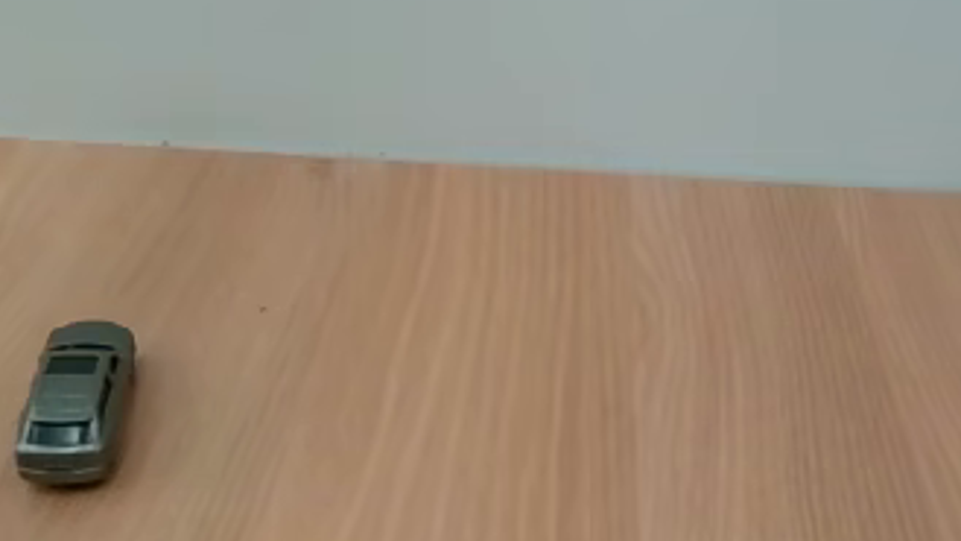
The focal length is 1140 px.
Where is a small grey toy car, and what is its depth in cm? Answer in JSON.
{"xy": [71, 422], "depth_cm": 31.1}
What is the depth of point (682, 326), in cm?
39.6
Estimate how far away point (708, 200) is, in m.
0.47
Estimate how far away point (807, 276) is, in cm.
42.6
